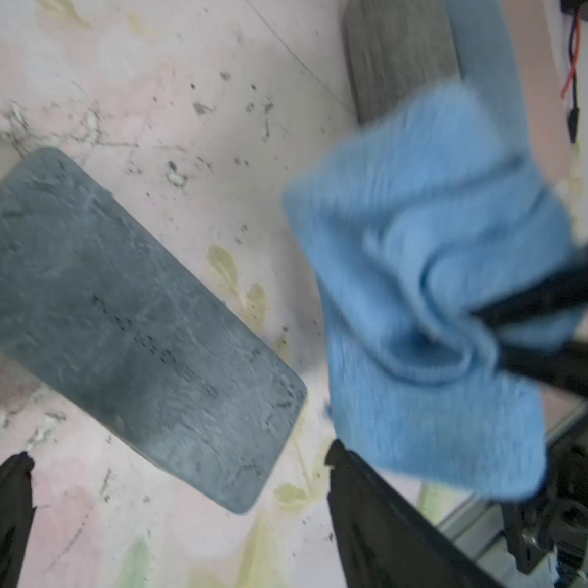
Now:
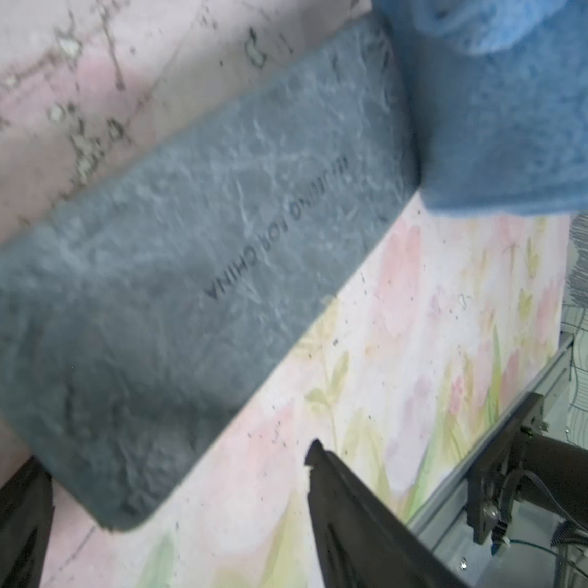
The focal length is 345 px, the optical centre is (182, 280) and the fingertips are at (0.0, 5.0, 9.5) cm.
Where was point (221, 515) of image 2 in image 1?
[189, 526]
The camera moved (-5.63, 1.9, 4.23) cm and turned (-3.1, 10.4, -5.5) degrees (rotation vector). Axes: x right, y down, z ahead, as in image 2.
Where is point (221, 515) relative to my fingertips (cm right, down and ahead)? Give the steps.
In image 1: (189, 526)
Lens distortion: small
With the camera's turn undone = (189, 526) rotated by (3.1, -10.4, 5.5) degrees = (104, 500)
Parallax in x = 104 - 221 = -117 px
Pixels from centre = 104 - 182 = -78 px
Depth = (focal length * move right - pixels from centre * move ahead) / parallax = (345 * (-5.63) - (-78) * 4.23) / (-117) = (-1942.35 - (-329.94)) / (-117) = -1612.41 / (-117) = 13.8 cm
Right of the camera ~ 1.6 cm
Down from the camera ~ 8.8 cm
Offset = (right, down, depth) - fingertips = (1.6, 8.8, 13.8) - (0.0, 5.0, 9.5) = (1.6, 3.8, 4.3) cm
Between the fingers? no
